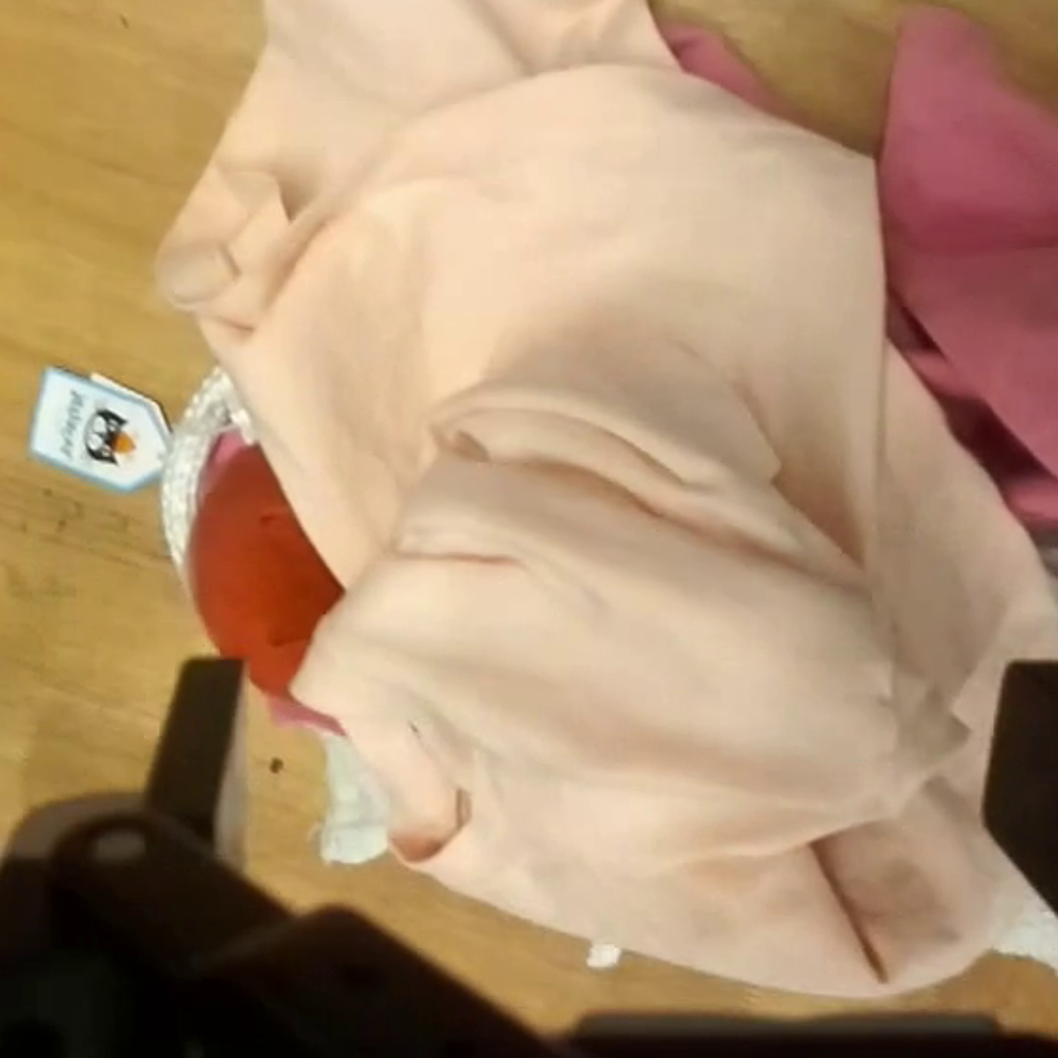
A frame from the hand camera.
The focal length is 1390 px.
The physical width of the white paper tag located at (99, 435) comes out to 1.4 inches.
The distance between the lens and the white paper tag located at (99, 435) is 18.5 inches.
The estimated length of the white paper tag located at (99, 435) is 1.9 inches.
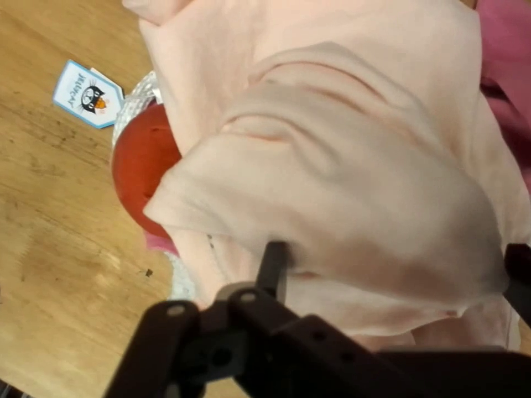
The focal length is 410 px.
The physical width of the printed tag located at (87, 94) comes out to 1.9 inches.
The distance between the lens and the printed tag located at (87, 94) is 11.2 inches.
